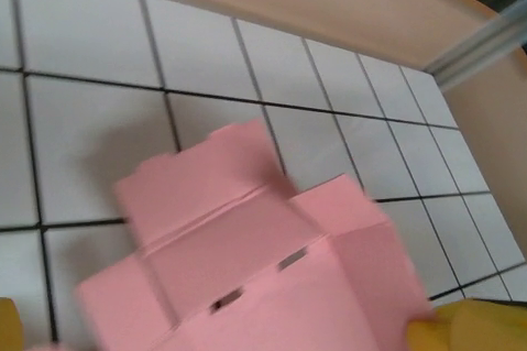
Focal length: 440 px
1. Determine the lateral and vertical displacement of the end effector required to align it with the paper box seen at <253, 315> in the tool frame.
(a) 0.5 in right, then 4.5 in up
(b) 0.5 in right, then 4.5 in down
(b)
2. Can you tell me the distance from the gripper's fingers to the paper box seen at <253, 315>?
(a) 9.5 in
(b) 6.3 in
(b)
